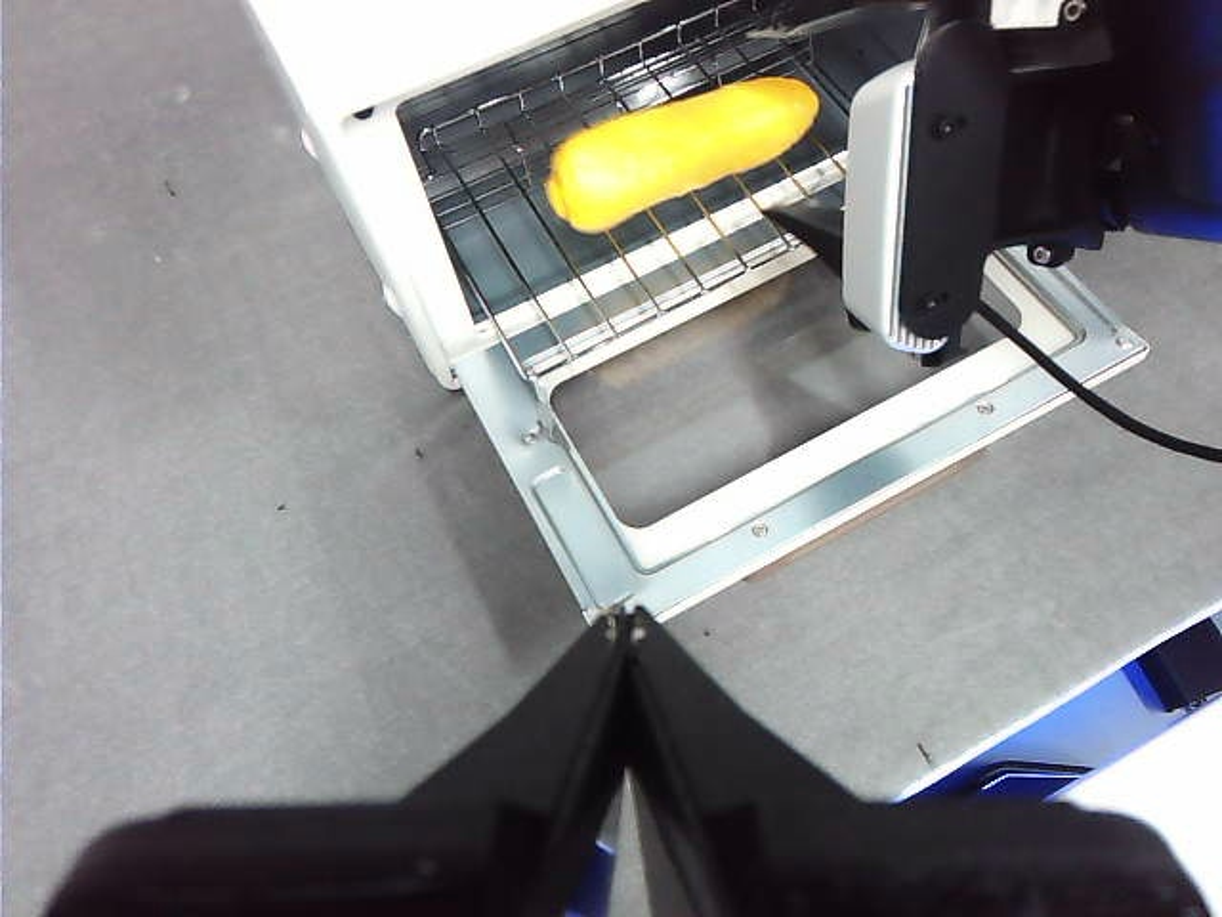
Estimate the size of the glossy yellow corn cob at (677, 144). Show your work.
Actual span ~ 13.4 cm
Opposite edges: (548, 199), (810, 88)
Span in pixels = sqrt((810 - 548)**2 + (199 - 88)**2) = 285 px
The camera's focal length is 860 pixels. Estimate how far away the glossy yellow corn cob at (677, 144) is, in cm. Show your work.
Distance = focal length * actual span / span in pixels = 860 * 13.4 / 285 = 40.4 cm
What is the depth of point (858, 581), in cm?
40.8
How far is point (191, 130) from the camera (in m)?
0.563
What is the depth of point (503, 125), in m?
0.479
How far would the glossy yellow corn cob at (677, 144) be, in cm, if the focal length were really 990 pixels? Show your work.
Distance = focal length * actual span / span in pixels = 990 * 13.4 / 285 = 46.5 cm
